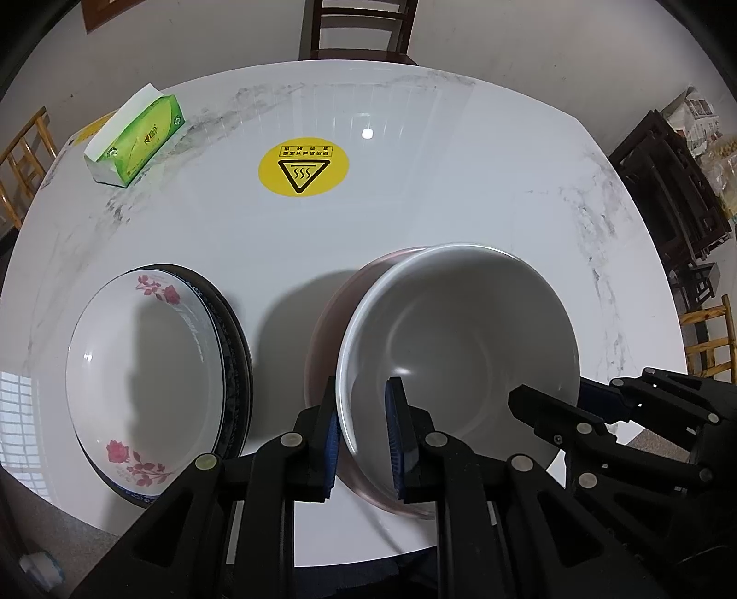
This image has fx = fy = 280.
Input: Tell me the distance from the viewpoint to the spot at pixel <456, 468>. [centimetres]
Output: 6.4 cm
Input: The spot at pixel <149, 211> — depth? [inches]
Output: 9.2 in
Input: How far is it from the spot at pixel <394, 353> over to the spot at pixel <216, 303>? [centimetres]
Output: 12.8 cm
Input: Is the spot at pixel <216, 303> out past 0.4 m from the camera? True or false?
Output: False
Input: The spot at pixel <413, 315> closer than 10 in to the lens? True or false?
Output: True
